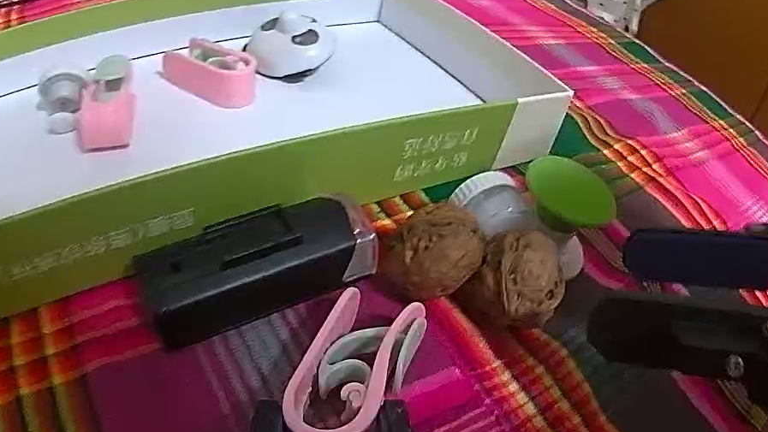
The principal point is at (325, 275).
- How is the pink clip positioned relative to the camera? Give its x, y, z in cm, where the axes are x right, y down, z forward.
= [0.5, 2.4, 12.2]
